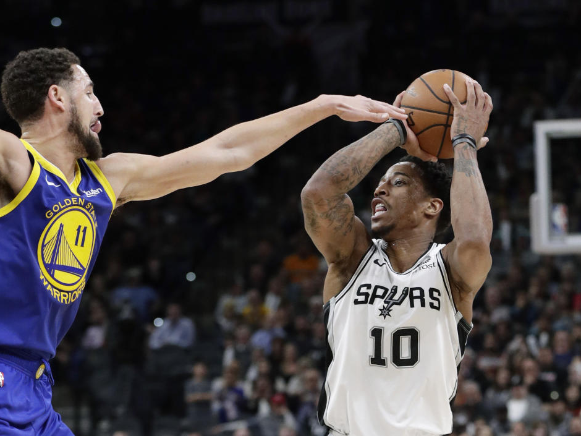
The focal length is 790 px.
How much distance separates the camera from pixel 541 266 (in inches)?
458

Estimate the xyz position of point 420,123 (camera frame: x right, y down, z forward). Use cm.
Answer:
(68, -49, 410)

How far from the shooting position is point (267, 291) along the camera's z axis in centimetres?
1263

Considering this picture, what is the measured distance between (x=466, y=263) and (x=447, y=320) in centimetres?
31

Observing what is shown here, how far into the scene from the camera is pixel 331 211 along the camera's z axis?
390cm

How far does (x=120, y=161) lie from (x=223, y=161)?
452 mm

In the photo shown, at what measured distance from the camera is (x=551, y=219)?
8.32m

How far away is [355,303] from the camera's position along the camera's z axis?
12.7 ft

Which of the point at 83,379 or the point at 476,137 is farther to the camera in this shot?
the point at 83,379

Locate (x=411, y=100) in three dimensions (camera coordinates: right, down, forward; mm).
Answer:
(635, -617, 4144)

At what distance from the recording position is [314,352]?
1090cm

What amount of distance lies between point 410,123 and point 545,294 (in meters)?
7.93

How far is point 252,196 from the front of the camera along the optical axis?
15.3 metres

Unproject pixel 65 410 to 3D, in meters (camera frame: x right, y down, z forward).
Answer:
(-3.37, 2.88, 11.82)

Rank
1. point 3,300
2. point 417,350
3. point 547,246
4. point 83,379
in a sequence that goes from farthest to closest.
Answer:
point 83,379 > point 547,246 > point 417,350 > point 3,300

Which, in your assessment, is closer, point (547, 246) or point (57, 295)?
point (57, 295)

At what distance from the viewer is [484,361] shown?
10459 mm

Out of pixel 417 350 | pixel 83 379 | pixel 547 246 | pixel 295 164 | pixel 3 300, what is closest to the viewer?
pixel 3 300

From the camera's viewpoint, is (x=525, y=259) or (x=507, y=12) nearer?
(x=525, y=259)

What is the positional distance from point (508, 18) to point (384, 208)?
45.8 ft

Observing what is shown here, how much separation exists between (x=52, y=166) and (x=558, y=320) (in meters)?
9.09

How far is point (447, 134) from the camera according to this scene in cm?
411

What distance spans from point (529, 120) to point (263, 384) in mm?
7181
